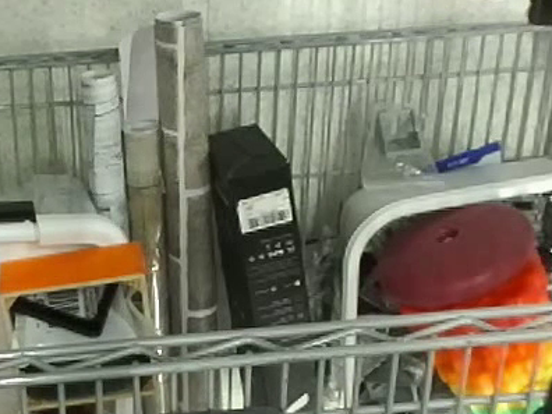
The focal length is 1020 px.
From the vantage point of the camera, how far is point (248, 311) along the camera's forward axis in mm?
1087

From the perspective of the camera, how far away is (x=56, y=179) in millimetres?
1092

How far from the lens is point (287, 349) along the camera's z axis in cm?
54.7

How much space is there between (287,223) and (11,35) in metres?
0.360

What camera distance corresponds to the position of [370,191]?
1.114 meters

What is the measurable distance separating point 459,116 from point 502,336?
69.3 cm

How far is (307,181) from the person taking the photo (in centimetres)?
121.6

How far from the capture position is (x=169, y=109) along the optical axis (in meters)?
1.058

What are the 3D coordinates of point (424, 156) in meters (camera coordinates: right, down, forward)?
(0.155, -0.052, 1.166)

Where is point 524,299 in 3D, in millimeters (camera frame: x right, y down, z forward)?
(235, 92, 1047)

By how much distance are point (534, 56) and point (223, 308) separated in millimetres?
442

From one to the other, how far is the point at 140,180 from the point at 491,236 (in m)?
0.357

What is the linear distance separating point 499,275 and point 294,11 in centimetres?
36.4

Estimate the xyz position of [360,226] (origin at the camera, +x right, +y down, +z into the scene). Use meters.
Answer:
(0.082, 0.021, 1.074)

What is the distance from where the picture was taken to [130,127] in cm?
107.3

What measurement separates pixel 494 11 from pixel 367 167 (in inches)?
8.75

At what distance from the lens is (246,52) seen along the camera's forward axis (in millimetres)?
1134

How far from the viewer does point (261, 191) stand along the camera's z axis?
3.382 feet
